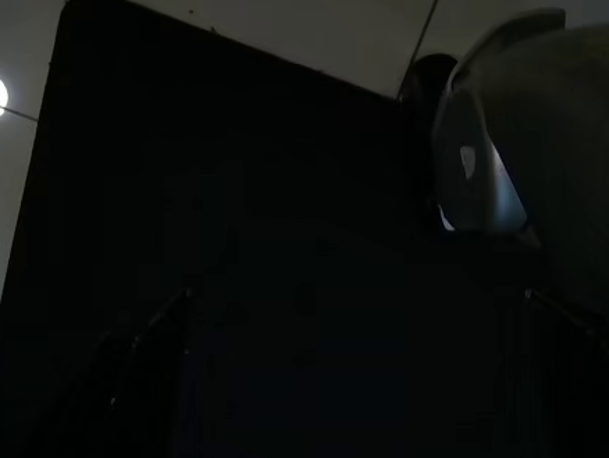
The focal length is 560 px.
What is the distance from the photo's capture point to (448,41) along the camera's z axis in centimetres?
56.0

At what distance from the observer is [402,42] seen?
0.562 meters

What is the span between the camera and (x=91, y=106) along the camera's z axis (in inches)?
22.60

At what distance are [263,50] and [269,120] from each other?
6.8cm

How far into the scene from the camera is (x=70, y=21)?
1.844 ft

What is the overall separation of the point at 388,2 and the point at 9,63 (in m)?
0.390

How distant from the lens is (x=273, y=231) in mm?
584

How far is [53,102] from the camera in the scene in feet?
1.896

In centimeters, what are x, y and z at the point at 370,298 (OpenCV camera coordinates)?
(7.0, 7.4, 59.1)

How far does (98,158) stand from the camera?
22.97 inches

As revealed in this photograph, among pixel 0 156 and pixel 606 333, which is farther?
pixel 0 156

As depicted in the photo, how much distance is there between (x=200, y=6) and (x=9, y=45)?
202mm

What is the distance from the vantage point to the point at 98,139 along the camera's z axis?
579 millimetres

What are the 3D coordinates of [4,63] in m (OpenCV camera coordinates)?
(-0.307, -0.170, 0.580)

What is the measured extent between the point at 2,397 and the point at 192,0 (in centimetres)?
49.4

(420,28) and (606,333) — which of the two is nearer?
(606,333)

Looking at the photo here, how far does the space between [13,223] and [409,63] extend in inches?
17.96

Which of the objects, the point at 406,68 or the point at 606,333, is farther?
the point at 406,68

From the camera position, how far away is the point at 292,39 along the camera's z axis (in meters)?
0.562

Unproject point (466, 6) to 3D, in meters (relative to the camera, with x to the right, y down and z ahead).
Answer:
(0.160, -0.220, 0.553)

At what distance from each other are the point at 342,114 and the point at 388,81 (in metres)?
0.057
